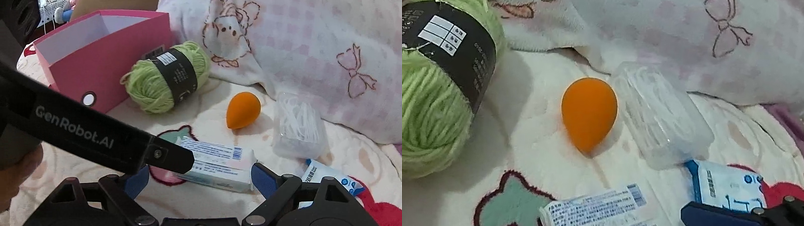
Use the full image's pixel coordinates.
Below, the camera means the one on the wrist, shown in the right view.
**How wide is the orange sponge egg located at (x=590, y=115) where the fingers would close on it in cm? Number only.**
3.7

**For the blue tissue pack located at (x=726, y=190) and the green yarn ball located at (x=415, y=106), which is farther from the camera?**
blue tissue pack

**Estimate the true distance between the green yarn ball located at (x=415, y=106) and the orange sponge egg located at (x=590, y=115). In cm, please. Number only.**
11.2

